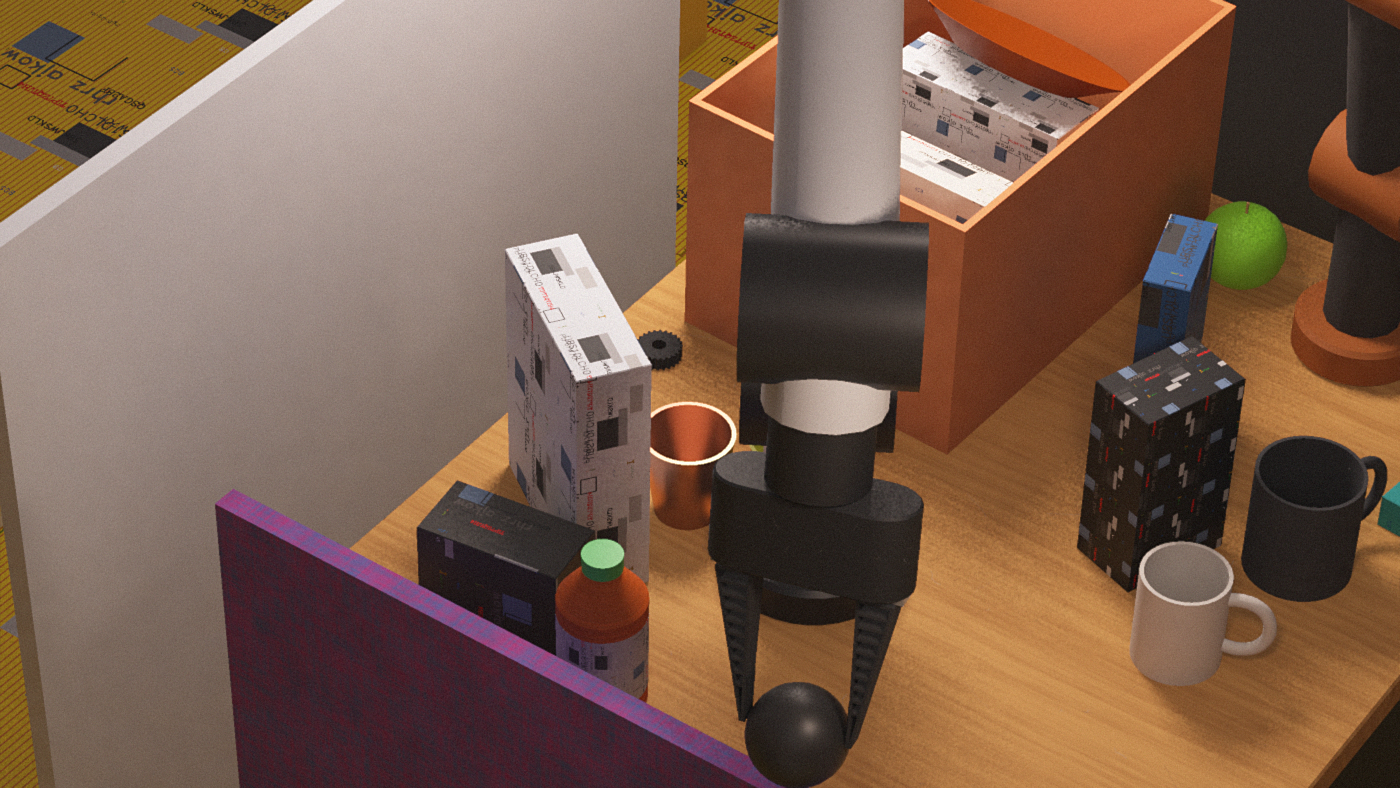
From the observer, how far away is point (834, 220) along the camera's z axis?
2.28 meters

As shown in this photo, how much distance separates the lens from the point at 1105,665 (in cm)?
276.8

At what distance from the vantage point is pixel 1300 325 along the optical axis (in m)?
3.02

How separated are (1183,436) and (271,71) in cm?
77.7

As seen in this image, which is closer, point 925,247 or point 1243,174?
point 925,247

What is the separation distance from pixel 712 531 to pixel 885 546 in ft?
0.39

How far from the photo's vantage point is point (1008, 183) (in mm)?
2932

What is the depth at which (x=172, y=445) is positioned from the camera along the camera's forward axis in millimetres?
3065

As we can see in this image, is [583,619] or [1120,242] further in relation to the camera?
[1120,242]

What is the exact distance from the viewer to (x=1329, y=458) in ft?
9.29

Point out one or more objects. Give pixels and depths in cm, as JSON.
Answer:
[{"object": "mug", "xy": [1189, 615], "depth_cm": 270.7}]

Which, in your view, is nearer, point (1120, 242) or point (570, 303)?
point (570, 303)

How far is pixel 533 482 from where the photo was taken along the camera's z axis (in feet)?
9.38

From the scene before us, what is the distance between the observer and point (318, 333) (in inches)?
125.34

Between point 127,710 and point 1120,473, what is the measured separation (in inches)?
35.63

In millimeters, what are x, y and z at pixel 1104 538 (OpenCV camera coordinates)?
(302, 108, 2825)

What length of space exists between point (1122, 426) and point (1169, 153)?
14.82 inches

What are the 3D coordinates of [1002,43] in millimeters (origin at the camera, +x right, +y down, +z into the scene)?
(249, -288, 3103)
